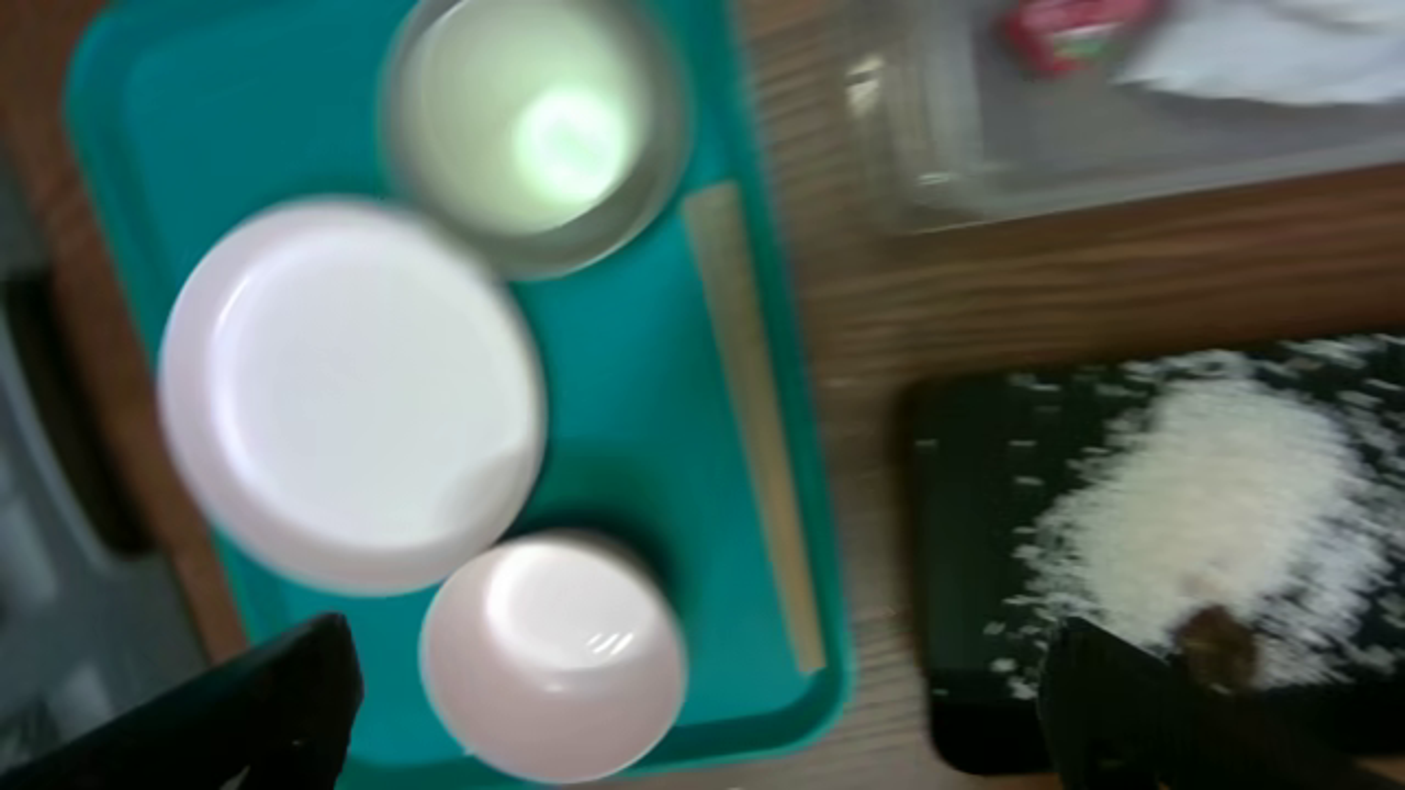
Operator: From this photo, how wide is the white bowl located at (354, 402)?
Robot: 18.3 cm
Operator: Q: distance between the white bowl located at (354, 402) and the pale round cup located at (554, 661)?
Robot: 16.2 cm
